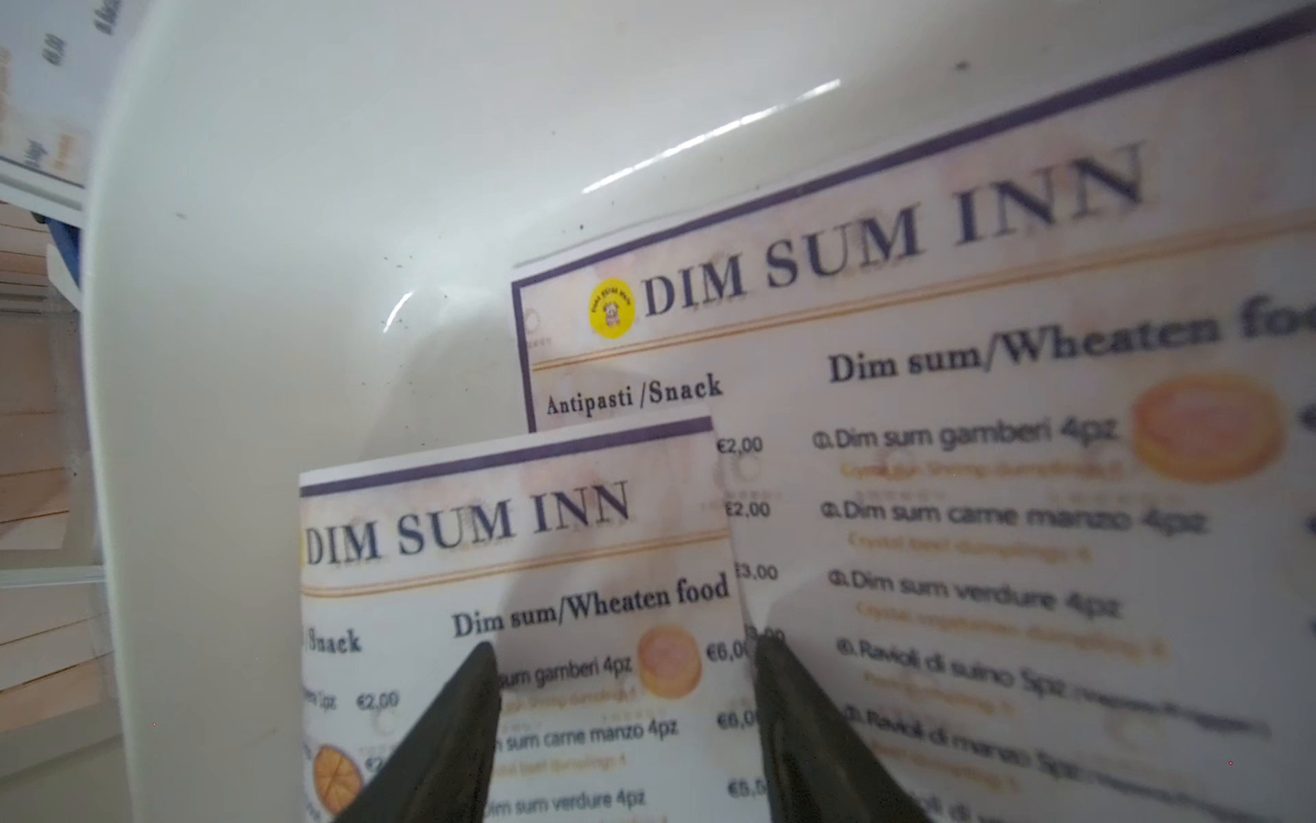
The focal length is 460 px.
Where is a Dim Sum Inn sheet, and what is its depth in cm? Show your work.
Position in the image: (550, 544)
Endpoints: (303, 624), (742, 613)
Apparent size = √((742 − 303)² + (624 − 613)²) = 439 px
Physical size ≈ 10.3 cm
Distance = focal length × physical size ÷ apparent size = 460 × 10.3 ÷ 439 = 10.8 cm
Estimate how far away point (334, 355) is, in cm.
12.6
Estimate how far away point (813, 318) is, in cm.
8.3
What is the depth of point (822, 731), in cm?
6.8
